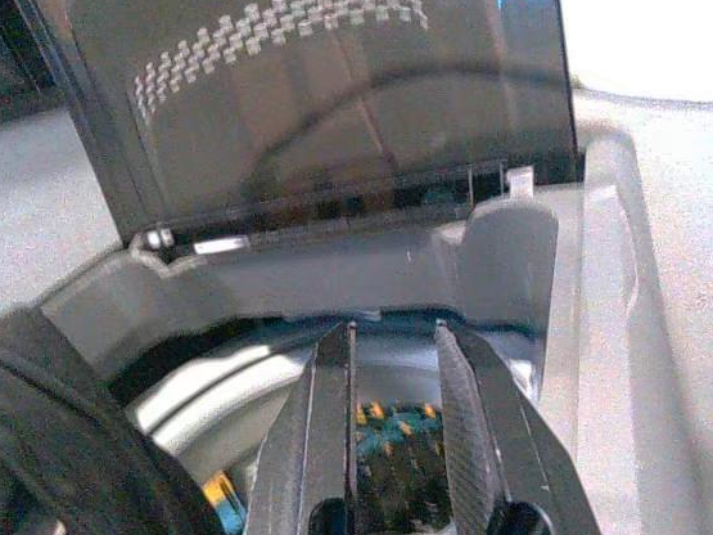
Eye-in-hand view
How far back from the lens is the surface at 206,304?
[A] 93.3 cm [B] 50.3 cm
B
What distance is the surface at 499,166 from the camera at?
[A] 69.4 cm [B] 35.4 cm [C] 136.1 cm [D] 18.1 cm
B
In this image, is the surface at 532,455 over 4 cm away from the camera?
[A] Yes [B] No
A
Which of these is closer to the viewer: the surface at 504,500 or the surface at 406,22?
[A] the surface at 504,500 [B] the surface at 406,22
A
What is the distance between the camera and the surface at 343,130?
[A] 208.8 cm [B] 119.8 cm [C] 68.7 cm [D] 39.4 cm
D
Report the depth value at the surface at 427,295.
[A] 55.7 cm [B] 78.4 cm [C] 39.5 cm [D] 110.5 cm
C
